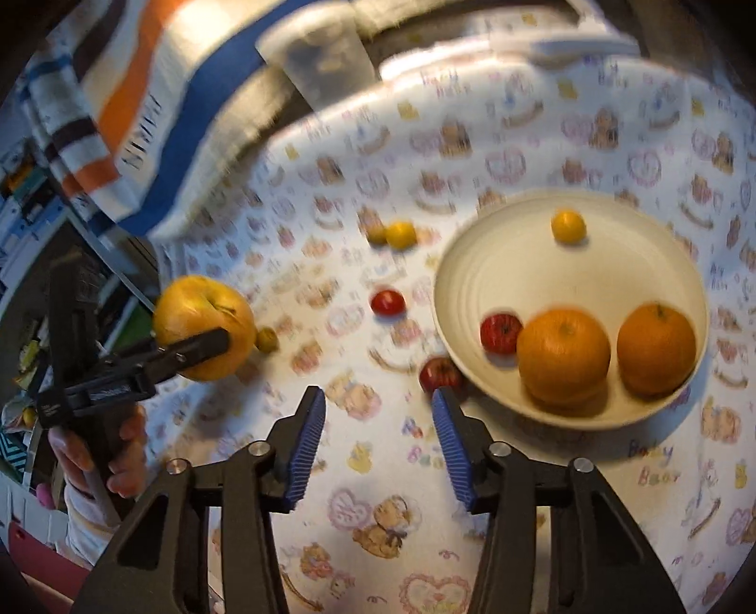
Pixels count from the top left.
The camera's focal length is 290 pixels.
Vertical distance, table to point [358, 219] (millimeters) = 19
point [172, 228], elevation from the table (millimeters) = 126
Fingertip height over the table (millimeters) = 45
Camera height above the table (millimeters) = 157
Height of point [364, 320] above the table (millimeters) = 0
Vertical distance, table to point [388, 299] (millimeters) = 16
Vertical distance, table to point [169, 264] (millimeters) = 59
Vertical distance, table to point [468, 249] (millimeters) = 17
